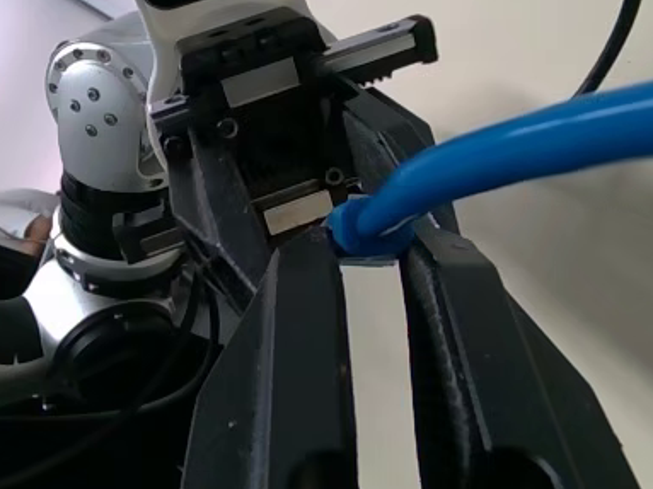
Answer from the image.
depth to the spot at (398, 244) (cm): 9
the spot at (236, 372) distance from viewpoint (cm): 7
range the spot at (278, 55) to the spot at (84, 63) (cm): 12
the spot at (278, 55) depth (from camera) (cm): 16
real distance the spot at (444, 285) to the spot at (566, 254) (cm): 20
